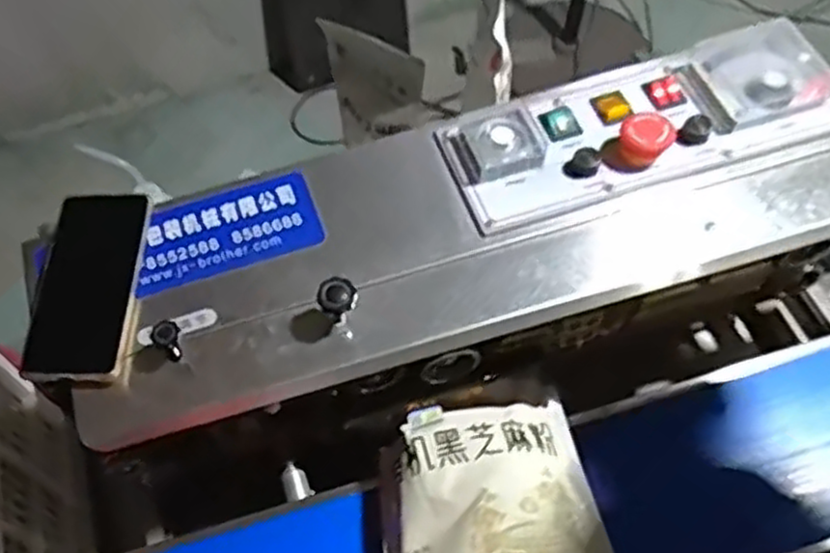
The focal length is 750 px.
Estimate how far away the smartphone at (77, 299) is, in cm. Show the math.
Edges: (102, 195), (70, 381)
Physical size across the line of sight ≈ 14.2 cm
Size in pixels = √((102 − 70)² + (381 − 195)²) = 189 px
Distance = focal length × physical size ÷ size in pixels = 750 × 14.2 ÷ 189 = 56.3 cm
